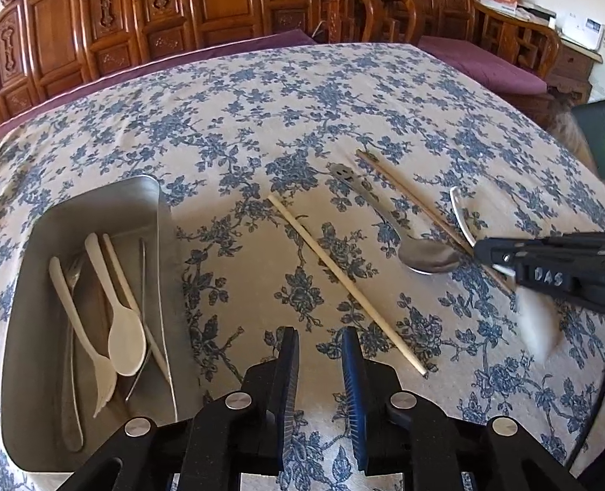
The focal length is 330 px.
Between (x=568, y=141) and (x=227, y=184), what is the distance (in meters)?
1.789

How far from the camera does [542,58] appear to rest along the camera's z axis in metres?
0.909

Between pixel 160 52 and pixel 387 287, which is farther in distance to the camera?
pixel 160 52

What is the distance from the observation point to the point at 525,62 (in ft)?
3.235

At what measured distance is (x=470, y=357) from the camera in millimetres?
187

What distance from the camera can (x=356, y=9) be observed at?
0.760 meters

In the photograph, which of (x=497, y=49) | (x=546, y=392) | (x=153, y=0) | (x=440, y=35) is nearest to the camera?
(x=546, y=392)

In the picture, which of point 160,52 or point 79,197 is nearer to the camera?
point 79,197

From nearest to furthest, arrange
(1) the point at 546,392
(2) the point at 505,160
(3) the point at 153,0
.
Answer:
(1) the point at 546,392 → (2) the point at 505,160 → (3) the point at 153,0

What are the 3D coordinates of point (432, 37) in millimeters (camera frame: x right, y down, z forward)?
(543, -904, 1139)

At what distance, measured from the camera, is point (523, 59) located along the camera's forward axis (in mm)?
991

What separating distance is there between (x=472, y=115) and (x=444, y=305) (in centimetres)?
34.4

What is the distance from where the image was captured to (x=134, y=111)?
444mm

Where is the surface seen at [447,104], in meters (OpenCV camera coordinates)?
(0.216, -0.216, 0.434)

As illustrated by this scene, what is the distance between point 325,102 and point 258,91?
0.356 feet

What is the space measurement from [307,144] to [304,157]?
0.025 m

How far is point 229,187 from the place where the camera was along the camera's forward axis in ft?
0.987

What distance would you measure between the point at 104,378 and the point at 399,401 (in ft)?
0.626

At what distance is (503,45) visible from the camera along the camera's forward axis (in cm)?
104.6

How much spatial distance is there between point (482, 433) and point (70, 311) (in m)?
0.254

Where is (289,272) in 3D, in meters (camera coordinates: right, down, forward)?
(-0.010, 0.019, 0.237)

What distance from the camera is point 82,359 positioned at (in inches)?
7.41
